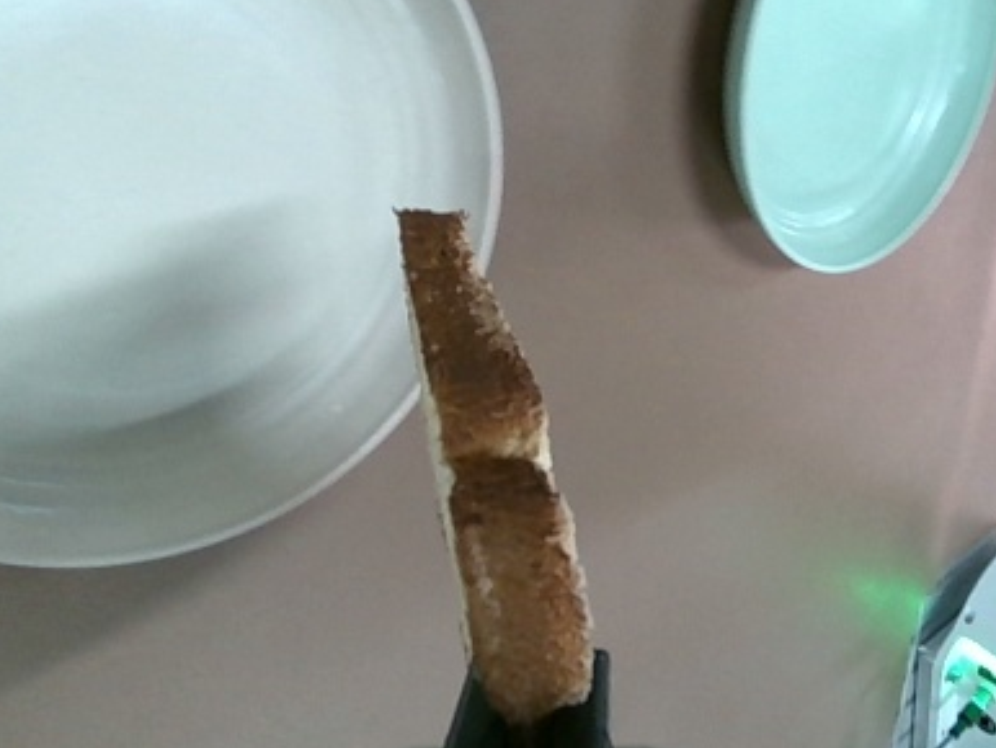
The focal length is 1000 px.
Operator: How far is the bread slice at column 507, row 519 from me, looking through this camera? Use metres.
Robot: ~0.13 metres
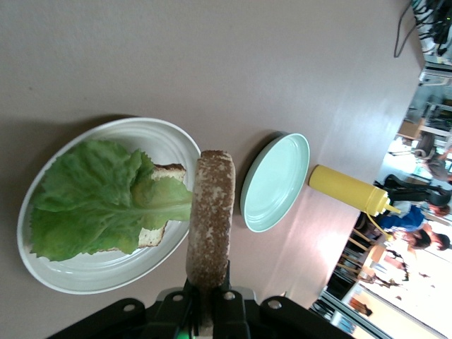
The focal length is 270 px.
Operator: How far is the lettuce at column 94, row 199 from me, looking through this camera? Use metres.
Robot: ~0.24 metres
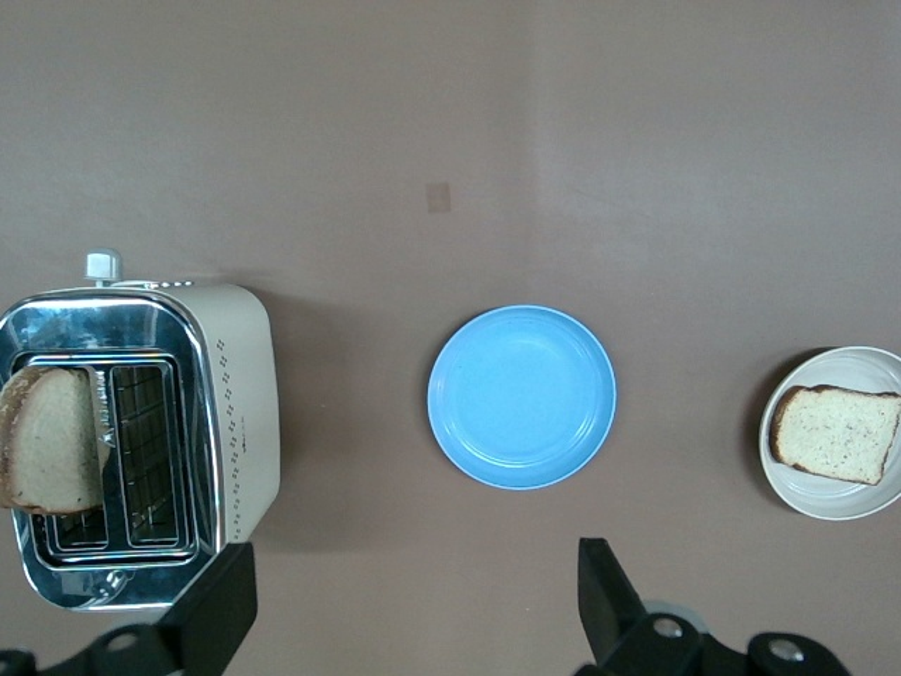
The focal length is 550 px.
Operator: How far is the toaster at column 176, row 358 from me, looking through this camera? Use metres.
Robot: ~0.39 metres
